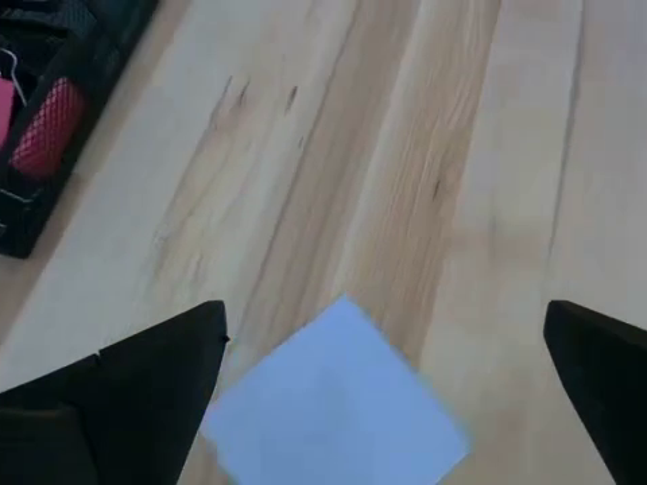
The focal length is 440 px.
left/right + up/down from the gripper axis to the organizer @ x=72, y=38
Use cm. left: 14 centimetres, then up: 8 centimetres
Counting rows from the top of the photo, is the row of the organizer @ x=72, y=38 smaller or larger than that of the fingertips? smaller
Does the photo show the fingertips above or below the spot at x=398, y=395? above
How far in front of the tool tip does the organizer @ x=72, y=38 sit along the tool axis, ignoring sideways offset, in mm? about 126 millimetres
